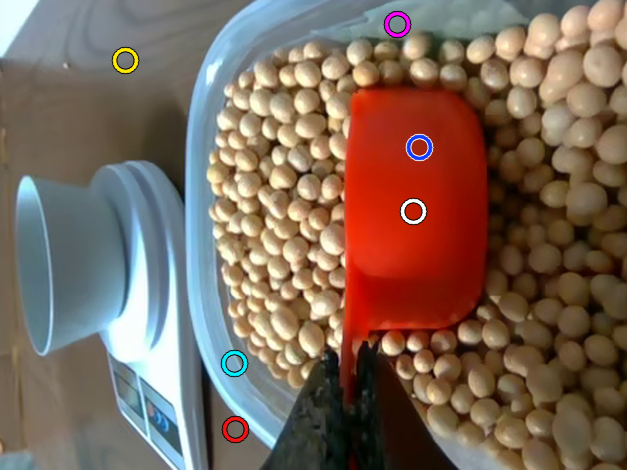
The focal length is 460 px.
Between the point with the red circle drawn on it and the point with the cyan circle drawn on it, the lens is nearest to the point with the cyan circle drawn on it.
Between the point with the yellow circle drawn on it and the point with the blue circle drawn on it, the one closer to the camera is the point with the blue circle drawn on it.
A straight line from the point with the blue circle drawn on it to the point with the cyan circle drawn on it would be 8.9 cm long.
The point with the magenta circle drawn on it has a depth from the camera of 9.9 cm.
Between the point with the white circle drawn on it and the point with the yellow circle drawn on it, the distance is 38.4 cm.
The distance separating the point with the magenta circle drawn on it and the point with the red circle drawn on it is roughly 26.3 cm.
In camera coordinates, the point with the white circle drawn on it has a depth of 9.2 cm.
